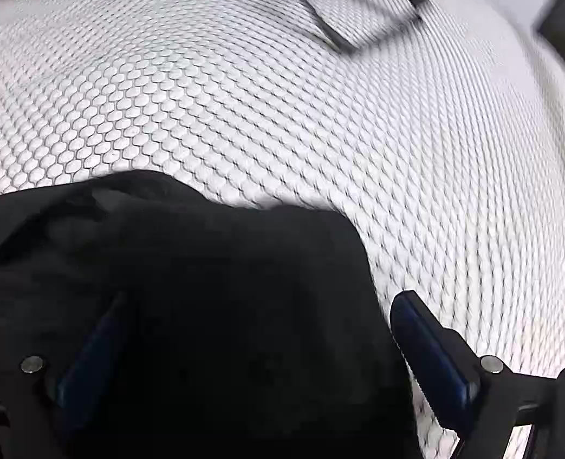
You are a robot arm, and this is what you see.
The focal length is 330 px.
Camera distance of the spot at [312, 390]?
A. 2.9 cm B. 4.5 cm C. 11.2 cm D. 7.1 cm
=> C. 11.2 cm
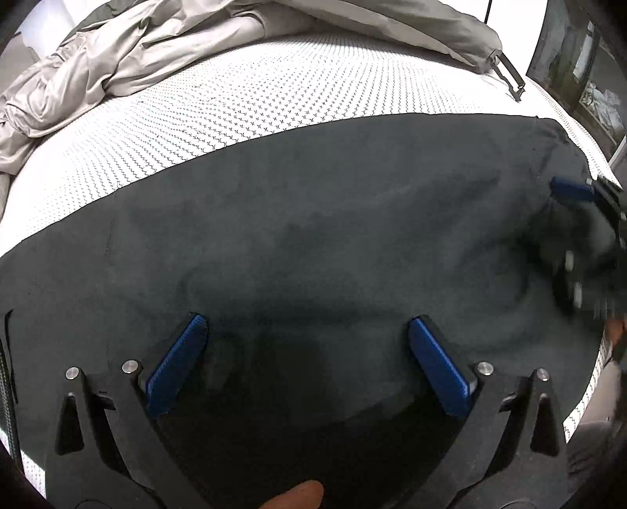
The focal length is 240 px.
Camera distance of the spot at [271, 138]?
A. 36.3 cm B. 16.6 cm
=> B. 16.6 cm
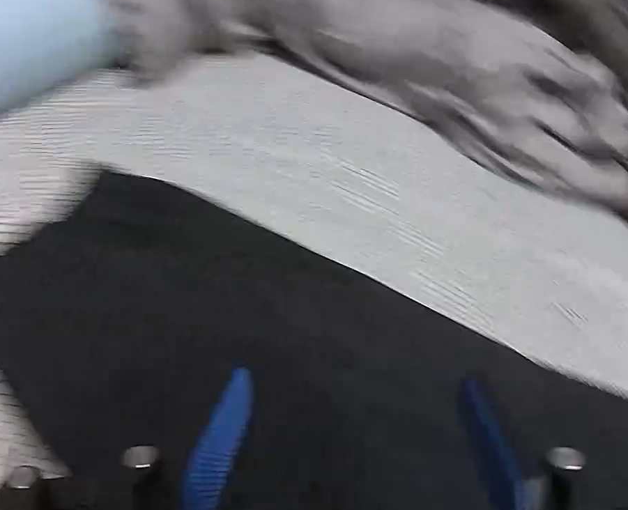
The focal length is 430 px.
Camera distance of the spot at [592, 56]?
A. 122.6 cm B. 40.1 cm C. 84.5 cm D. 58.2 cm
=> D. 58.2 cm
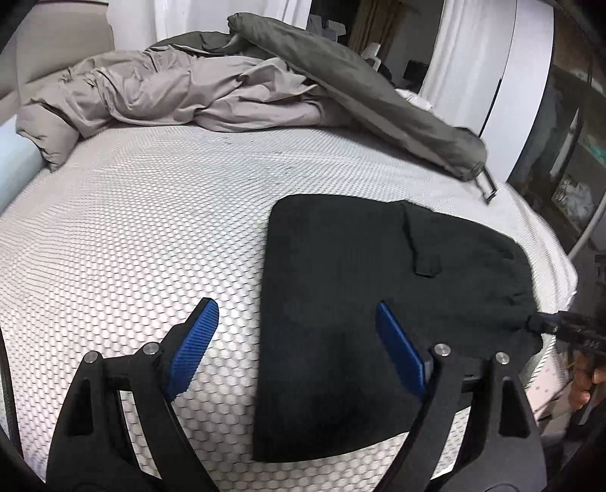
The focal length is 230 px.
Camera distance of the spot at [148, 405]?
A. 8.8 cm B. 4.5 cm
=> B. 4.5 cm
